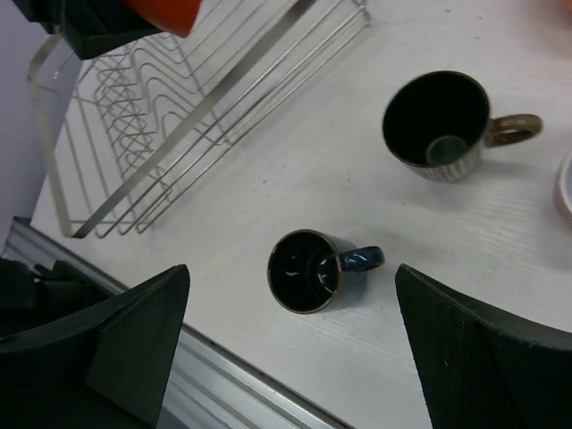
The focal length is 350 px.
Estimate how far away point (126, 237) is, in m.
0.50
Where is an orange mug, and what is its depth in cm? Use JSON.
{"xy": [173, 17], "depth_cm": 24.5}
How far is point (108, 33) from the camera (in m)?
0.25
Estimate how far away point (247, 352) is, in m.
0.37
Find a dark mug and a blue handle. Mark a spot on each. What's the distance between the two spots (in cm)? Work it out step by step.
Dark mug: at (316, 268), depth: about 32.3 cm
Blue handle: at (366, 258), depth: about 25.0 cm
Gap across the image: about 3.5 cm
Depth gap = 32.3 - 25.0 = 7.3 cm
Straight-line distance = sqrt(gap across the image^2 + depth gap^2) = sqrt(3.5^2 + 7.3^2) = 8.1 cm
